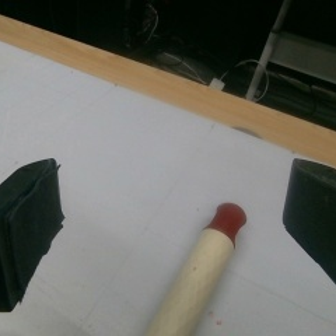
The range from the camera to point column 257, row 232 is 9.0 in.
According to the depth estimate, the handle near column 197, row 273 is 6.9 in from the camera.
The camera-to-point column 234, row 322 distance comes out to 7.1 in.
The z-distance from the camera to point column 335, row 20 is 51.3 in.
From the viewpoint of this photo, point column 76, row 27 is 53.4 in away.
